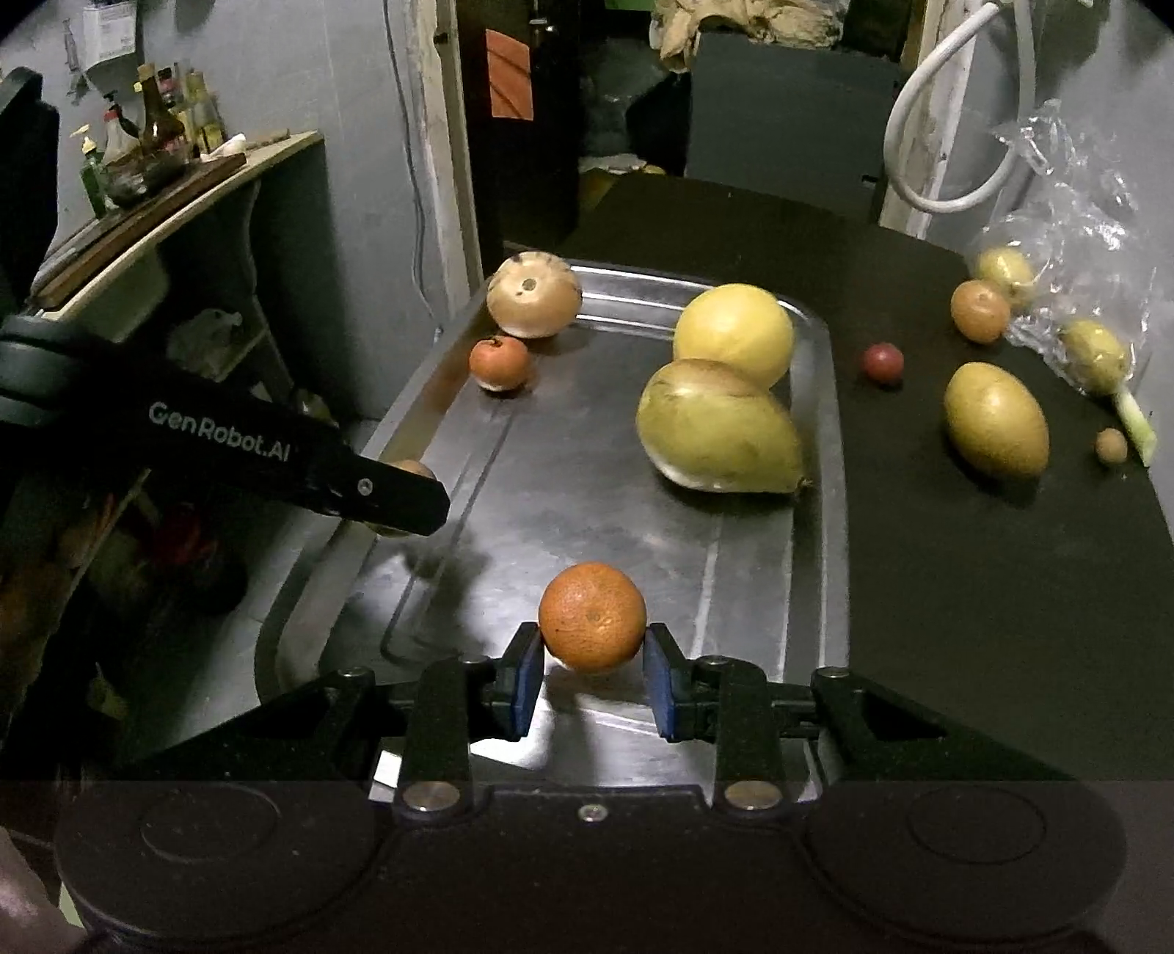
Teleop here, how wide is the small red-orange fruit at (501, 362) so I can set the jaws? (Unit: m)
0.033 m
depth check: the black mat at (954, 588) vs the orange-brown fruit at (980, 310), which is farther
The orange-brown fruit
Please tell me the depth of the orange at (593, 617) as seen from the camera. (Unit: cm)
13.7 cm
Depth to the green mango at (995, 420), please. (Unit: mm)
210 mm
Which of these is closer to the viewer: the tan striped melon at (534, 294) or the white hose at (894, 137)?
The tan striped melon
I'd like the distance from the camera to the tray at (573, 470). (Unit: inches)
9.5 in
